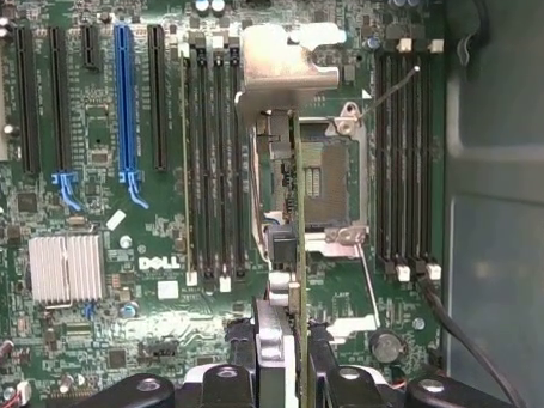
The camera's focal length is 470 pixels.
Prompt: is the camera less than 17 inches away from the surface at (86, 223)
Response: yes

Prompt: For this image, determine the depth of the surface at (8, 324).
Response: 11.8 inches

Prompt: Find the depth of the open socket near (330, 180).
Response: 12.2 inches

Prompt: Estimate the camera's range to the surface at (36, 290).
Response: 11.5 inches

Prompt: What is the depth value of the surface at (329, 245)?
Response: 12.1 inches

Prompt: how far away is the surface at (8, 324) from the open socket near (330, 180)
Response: 9.1 inches

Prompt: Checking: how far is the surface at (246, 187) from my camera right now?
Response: 12.0 inches

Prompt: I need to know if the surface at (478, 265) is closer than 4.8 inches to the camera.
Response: no

